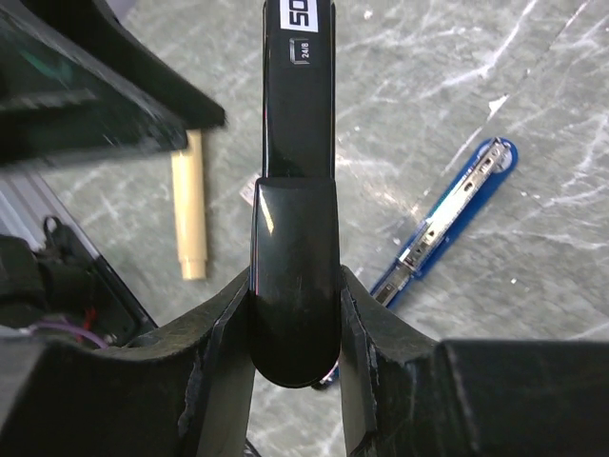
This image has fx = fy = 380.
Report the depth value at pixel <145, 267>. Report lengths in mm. Around 462 millimeters.
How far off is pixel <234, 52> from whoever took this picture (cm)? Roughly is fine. About 47 centimeters.
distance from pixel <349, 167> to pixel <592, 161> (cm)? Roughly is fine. About 22 centimeters apart.
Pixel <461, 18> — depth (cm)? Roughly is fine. 38 centimeters, roughly.
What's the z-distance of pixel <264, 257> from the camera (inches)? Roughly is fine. 4 inches or so.
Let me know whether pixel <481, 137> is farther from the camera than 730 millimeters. no
